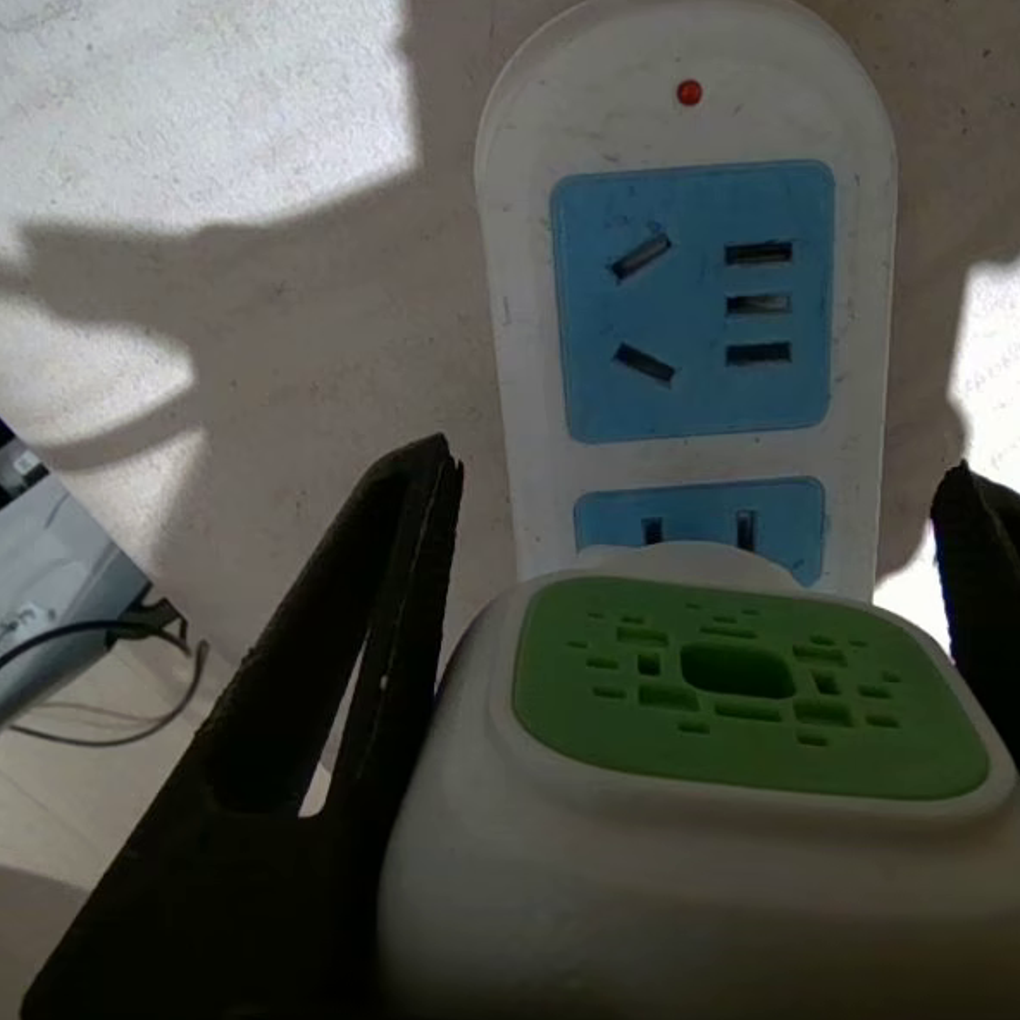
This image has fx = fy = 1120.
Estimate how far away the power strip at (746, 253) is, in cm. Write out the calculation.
Real span ≈ 5.4 cm
Edge pixels: (485, 239), (889, 262)
Apparent span = sqrt((889 - 485)^2 + (262 - 239)^2) = 405 px
Depth = focal length * real span / apparent span = 1120 * 5.4 / 405 = 14.9 cm
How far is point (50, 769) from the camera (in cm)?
120.9
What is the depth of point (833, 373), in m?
0.15
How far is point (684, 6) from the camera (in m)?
0.14
